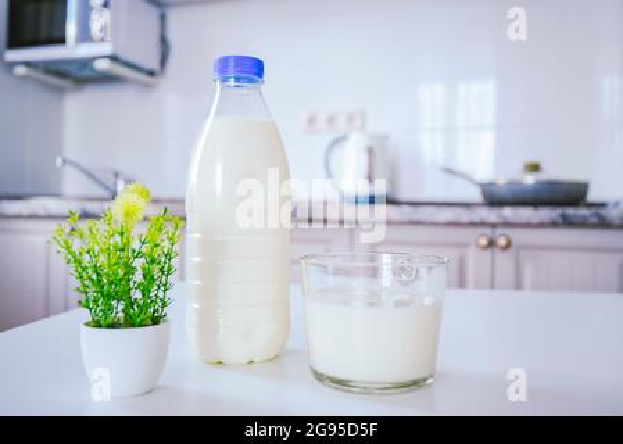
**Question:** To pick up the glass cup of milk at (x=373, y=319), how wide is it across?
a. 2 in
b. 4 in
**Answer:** b

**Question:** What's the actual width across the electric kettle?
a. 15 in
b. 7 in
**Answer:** b

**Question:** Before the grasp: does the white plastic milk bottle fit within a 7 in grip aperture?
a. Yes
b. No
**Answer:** a

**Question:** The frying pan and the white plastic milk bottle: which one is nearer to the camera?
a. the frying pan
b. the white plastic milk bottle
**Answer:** b

